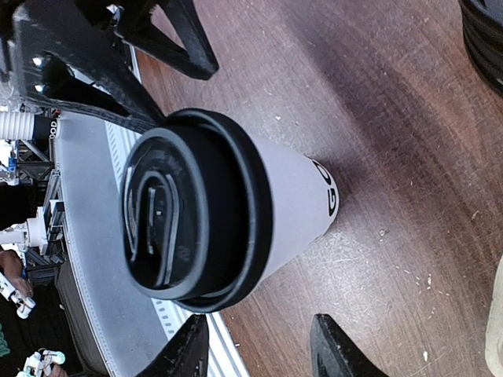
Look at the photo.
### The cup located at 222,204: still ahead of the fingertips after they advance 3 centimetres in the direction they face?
Nope.

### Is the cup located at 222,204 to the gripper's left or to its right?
left

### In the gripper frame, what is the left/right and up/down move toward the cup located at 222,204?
1.2 centimetres to the left and 4.8 centimetres up.

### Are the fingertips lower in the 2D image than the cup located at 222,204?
Yep.

